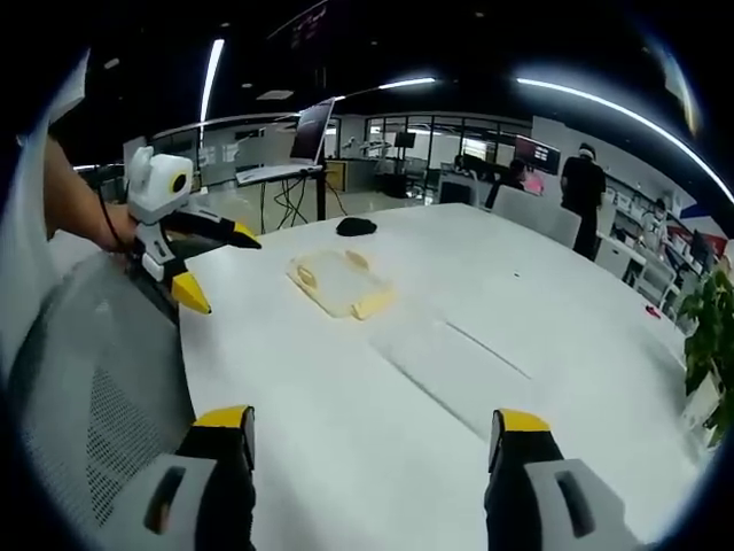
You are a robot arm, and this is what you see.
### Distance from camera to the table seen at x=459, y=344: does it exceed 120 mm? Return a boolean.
true

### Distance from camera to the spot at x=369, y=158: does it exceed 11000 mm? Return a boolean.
false

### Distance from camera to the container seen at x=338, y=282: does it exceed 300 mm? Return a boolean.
true

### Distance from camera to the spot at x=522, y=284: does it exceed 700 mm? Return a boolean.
false

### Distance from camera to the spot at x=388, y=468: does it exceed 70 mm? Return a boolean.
true

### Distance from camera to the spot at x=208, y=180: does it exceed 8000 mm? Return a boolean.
false

